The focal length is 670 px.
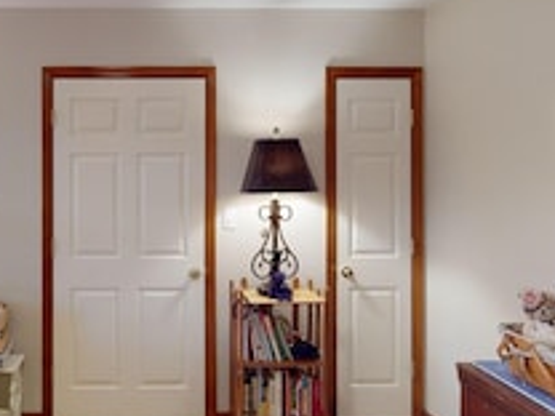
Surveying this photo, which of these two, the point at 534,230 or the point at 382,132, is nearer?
the point at 534,230

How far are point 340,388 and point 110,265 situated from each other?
1.52m

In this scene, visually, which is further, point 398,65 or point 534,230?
point 398,65

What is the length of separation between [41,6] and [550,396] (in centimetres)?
305

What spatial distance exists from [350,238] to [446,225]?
1.67ft

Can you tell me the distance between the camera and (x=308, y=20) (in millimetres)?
3999

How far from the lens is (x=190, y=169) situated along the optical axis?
12.6 feet

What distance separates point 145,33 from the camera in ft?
12.4

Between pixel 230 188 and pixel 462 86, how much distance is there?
1318 millimetres

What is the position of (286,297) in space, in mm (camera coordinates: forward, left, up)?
(3627, -10, -478)

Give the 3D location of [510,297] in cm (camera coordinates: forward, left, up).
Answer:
(337, -101, -42)

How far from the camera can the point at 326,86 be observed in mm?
4021

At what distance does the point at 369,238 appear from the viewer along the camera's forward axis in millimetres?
4089

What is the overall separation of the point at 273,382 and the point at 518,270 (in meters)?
1.28

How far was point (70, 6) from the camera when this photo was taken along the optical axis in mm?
3631

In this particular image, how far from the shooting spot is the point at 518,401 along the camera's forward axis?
247 centimetres

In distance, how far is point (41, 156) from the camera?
3.63 m

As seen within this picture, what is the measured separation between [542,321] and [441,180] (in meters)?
1.34

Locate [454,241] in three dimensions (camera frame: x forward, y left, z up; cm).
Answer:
(386, -88, -18)

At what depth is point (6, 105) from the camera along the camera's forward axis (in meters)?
3.58

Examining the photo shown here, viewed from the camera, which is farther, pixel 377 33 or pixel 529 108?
pixel 377 33
